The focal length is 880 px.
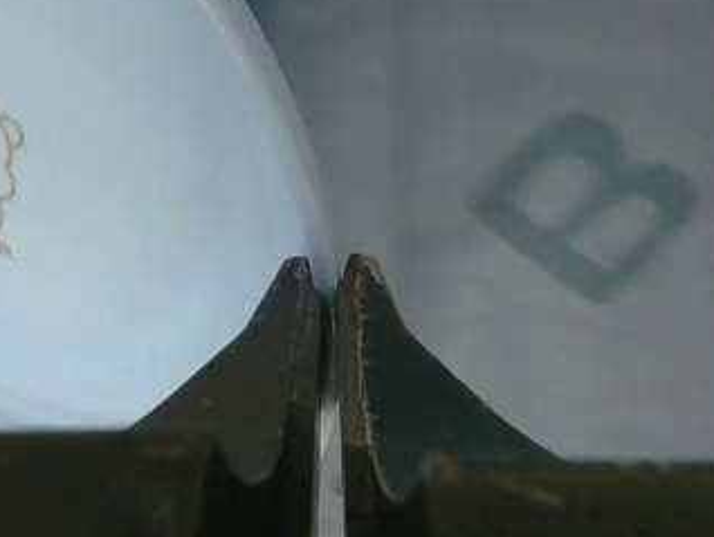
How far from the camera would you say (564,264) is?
0.842 feet

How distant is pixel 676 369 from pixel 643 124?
82mm

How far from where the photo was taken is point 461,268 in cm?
25.7

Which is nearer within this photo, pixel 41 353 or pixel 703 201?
pixel 41 353

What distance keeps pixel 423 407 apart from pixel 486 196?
0.544 feet

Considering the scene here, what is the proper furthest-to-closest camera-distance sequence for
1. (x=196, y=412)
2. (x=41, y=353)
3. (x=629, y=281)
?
1. (x=629, y=281)
2. (x=41, y=353)
3. (x=196, y=412)

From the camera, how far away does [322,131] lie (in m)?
0.239

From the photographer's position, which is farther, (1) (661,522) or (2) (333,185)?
(2) (333,185)

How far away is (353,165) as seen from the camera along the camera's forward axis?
0.243 m

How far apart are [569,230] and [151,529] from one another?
0.229 meters

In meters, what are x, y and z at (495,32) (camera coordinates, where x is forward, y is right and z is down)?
(0.223, 0.036, -0.061)

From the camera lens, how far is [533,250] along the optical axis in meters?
0.254

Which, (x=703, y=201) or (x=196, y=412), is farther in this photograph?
(x=703, y=201)

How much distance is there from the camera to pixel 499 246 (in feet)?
0.833

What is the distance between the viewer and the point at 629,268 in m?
0.257

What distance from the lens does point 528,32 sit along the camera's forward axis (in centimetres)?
22.3

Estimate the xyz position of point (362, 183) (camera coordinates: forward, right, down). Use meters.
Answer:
(0.246, 0.001, -0.024)

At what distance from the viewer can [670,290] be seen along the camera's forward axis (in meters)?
0.260

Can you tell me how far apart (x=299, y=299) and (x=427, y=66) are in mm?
124

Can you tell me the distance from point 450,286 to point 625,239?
2.03 inches

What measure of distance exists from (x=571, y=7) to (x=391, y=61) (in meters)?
0.048

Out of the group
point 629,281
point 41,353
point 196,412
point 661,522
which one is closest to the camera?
point 661,522

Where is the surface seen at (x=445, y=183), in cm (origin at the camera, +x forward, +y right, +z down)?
(24.5, 2.5, -2.4)
